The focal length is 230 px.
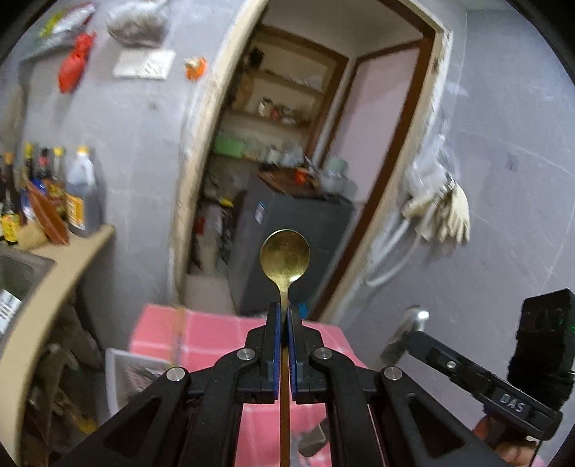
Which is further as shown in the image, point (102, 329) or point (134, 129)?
point (102, 329)

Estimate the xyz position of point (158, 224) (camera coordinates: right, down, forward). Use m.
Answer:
(-0.392, -0.034, 0.612)

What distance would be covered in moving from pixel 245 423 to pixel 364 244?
79.3cm

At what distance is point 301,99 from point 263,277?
1.572m

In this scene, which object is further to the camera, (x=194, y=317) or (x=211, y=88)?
(x=211, y=88)

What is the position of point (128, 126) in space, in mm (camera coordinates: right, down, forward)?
(-430, -309, 458)

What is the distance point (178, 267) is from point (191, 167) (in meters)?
0.347

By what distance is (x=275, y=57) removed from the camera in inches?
59.70

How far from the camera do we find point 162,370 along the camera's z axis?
0.575 ft

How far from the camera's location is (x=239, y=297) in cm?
133.7

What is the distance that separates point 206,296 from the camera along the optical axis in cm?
148.5

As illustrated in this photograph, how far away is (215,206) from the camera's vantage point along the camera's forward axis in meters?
1.662

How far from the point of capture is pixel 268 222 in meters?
1.096

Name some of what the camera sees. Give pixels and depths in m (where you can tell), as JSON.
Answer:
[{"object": "gold-coloured metal spoon", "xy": [284, 255], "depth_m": 0.121}, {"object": "white plastic basket", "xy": [119, 367], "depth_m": 0.142}, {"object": "beige counter", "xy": [66, 261]}]

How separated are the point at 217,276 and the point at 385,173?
56.03 inches

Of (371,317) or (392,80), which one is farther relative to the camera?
(392,80)

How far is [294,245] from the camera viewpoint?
0.122 m

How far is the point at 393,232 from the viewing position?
33.20 inches
